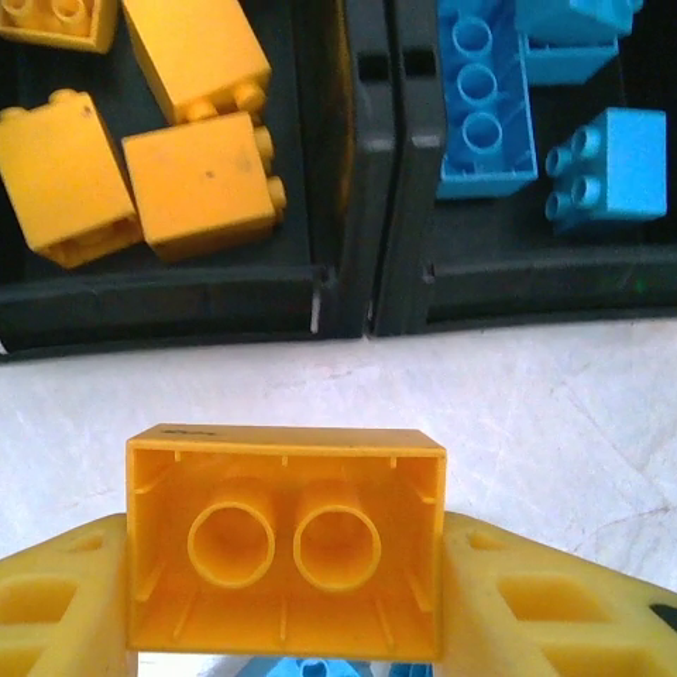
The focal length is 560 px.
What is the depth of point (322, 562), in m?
0.081
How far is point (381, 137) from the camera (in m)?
0.119
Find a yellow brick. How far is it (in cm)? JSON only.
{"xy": [66, 24], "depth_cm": 17.2}
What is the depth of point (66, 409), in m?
0.188
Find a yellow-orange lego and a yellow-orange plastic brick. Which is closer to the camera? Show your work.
Yellow-orange lego: at (54, 154), depth ≈ 15.9 cm
Yellow-orange plastic brick: at (282, 542), depth ≈ 8.4 cm
Compare the depths: 8.4 < 15.9
Closer: yellow-orange plastic brick
